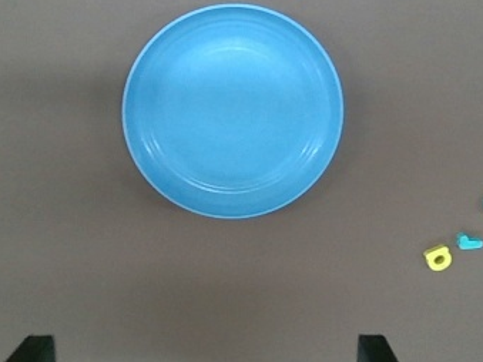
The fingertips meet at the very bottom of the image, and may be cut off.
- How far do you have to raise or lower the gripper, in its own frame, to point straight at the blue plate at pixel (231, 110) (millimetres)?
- up by 60mm
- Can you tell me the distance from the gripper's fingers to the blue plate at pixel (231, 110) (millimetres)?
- ~362mm
